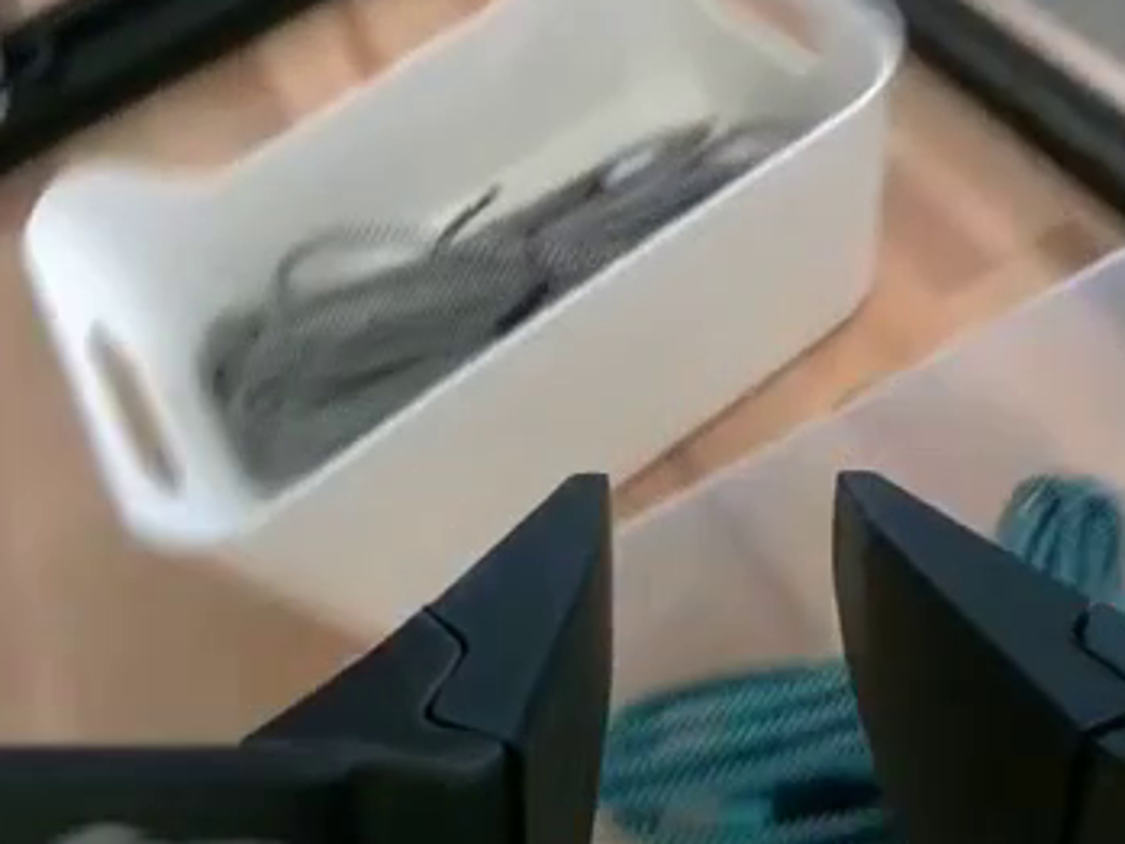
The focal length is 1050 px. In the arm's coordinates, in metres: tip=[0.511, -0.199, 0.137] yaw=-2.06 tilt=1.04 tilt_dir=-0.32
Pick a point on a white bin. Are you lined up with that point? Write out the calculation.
White bin: at (456, 259)
Going straight down, the gripper lands at: (864, 808)
Offset right in the image ≈ -0.088 m
Offset up in the image ≈ 0.136 m
Image right, in the arm's axes = (cos(yaw), sin(yaw)) = (cos(-2.06), sin(-2.06)) = (-0.470, -0.883)
Image up, in the arm's axes = (-sin(yaw), cos(yaw)) = (0.883, -0.470)
Move = offset right × image right + offset up × image up = -0.088 × (-0.470, -0.883) + 0.136 × (0.883, -0.470) = (0.161, 0.014) m
New position = tip + move = (0.511, -0.199) + (0.161, 0.014) = (0.672, -0.185) m
Distance to move = √(0.161² + 0.014²) = 0.162 m
Lined up (within 0.02 m)? 0.162 ≥ 0.02, so no
